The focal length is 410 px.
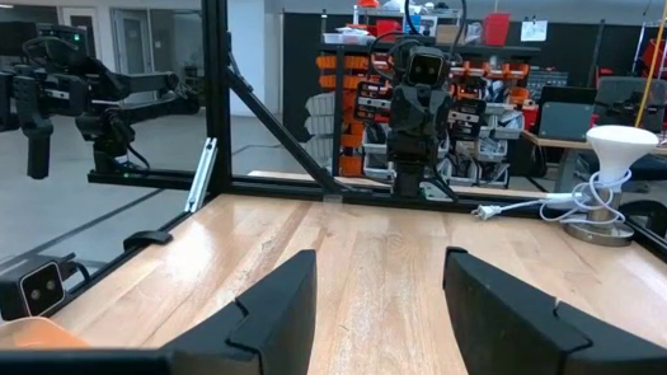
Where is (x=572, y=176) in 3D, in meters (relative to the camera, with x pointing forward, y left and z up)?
(2.563, -1.513, 0.071)

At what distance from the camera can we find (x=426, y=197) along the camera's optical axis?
754mm

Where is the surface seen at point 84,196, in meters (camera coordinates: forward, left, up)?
(3.129, 1.896, -0.070)

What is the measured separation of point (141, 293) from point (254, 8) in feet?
16.788

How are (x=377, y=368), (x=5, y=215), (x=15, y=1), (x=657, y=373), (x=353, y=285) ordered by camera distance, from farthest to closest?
(x=15, y=1)
(x=5, y=215)
(x=353, y=285)
(x=377, y=368)
(x=657, y=373)

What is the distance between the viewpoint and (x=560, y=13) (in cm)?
432.3

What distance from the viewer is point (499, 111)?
219.1 centimetres

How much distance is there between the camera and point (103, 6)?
473.7 cm

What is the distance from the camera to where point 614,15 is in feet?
13.845

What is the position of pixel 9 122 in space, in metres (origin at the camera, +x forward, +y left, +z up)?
(0.643, 0.505, 0.101)

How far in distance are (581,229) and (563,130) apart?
1721mm

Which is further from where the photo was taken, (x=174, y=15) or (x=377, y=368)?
(x=174, y=15)

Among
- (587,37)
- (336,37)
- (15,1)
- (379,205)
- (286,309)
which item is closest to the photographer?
(286,309)

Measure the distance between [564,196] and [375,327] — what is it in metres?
0.480

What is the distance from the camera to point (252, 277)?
49.1 cm

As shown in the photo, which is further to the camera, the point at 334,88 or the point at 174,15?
the point at 174,15

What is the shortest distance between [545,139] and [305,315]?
7.588 feet

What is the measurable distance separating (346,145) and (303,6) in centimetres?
286.3

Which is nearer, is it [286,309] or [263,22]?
[286,309]

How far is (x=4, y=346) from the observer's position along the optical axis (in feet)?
0.901

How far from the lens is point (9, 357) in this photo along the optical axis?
3.4 cm

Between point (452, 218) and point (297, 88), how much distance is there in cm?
314.0

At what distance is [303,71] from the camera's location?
362.8 cm
